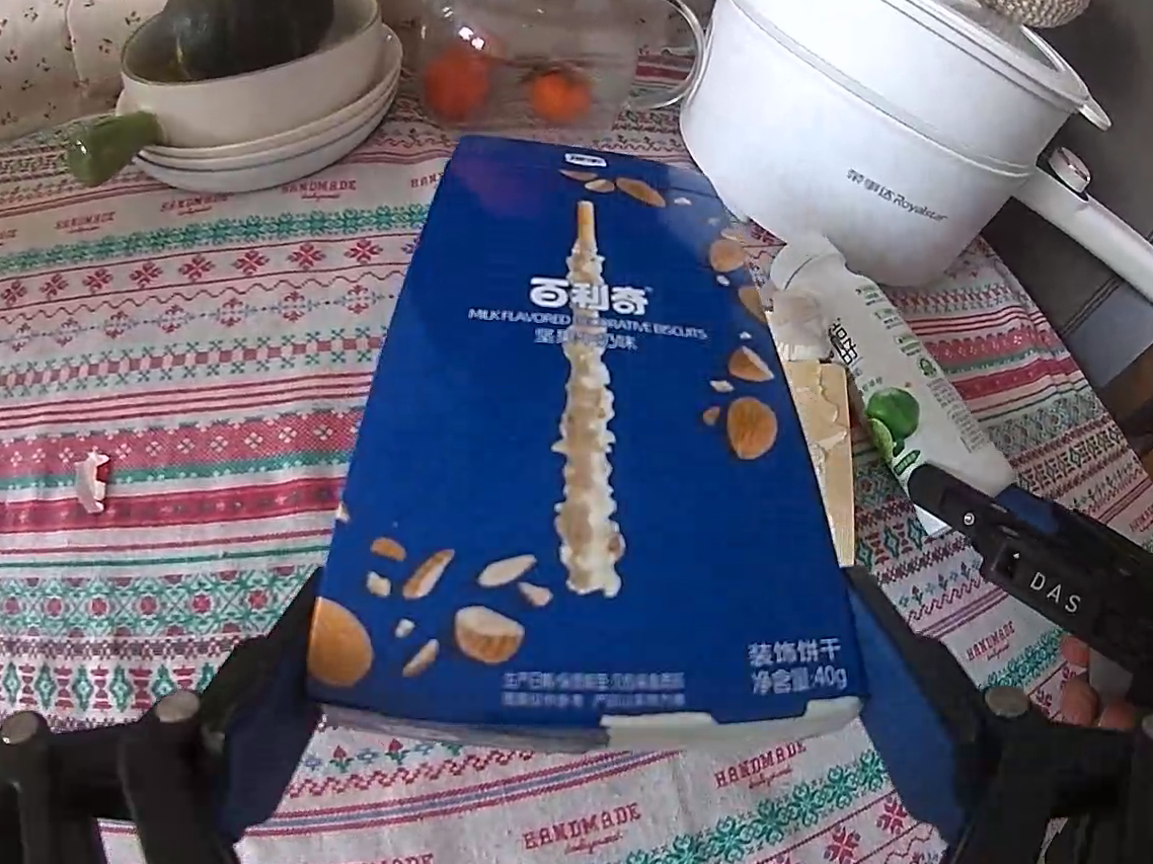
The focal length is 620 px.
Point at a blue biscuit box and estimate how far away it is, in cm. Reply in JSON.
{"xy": [583, 545], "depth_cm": 10.1}
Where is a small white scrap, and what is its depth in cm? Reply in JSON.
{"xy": [87, 485], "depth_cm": 18.5}
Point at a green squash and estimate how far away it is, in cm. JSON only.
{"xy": [261, 9], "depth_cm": 23.2}
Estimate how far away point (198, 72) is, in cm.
23.1
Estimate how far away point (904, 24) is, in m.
0.212
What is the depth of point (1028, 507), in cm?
23.9
